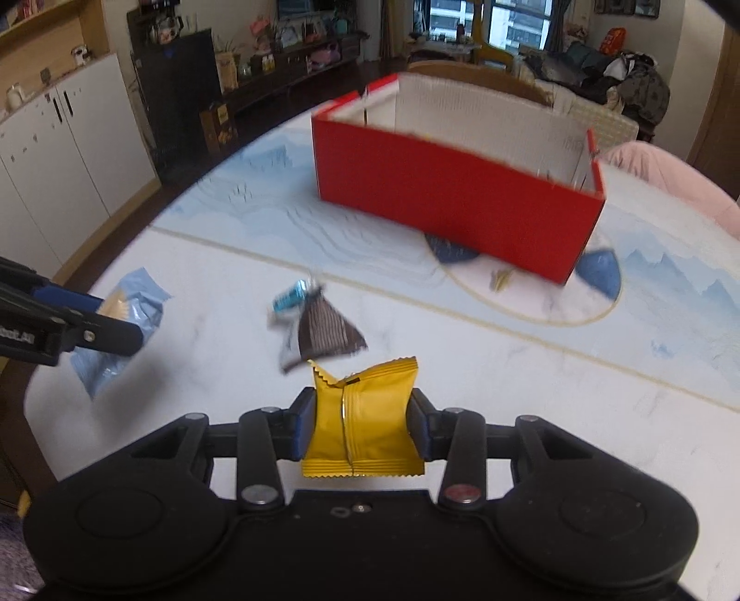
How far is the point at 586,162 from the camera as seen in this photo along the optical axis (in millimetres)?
307

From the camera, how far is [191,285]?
0.31 meters

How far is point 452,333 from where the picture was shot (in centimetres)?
27.2

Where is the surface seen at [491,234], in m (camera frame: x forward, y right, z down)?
(0.302, 0.119, -0.077)

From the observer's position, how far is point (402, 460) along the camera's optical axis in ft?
0.43

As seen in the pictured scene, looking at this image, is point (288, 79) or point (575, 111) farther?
point (288, 79)

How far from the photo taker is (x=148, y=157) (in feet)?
5.39

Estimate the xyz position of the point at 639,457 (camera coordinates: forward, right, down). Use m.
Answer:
(0.195, 0.223, 0.114)

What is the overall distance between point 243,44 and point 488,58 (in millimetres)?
3034

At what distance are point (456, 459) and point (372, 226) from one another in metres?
0.31

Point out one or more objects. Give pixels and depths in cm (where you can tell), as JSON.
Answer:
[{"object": "brown wrapper", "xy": [328, 331], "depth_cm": 24.3}, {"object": "pink cushion", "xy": [670, 175]}, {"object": "yellow foil packet", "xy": [365, 430], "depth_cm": 13.3}, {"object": "open red box", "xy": [453, 203], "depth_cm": 29.7}, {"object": "small blue candy", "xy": [289, 298], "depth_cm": 25.2}]

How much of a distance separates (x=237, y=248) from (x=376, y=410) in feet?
0.87

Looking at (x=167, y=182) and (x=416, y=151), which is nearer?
(x=416, y=151)

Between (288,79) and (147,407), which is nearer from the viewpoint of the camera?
(147,407)

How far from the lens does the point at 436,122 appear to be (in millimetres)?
434

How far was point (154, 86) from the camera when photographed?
59.54 inches

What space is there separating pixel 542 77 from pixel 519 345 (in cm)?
252.4

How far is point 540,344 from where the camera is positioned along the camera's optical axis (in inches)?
10.36
